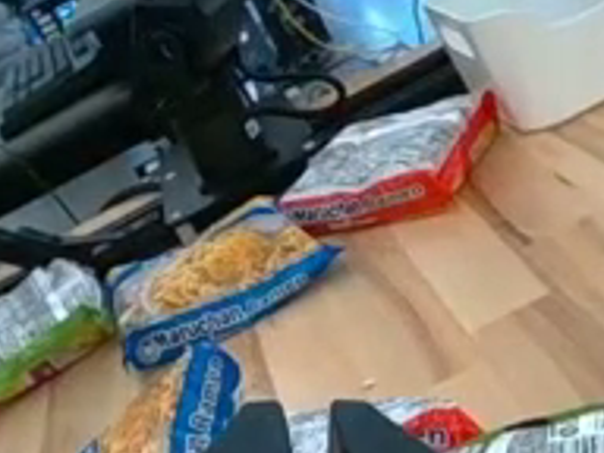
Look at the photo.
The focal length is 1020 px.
Q: distance the surface at (438, 335) and the surface at (202, 287)
[centimetres] Digits only.
A: 17
Q: Work out whether the surface at (92, 259) or the surface at (202, 287) is the more distant one.
A: surface at (92, 259)
Q: How far back from the lens is the surface at (586, 385) (centimetres)? Digits only.
A: 39
Q: i need the depth for the surface at (146, 341)
[centimetres] Digits only.
A: 58
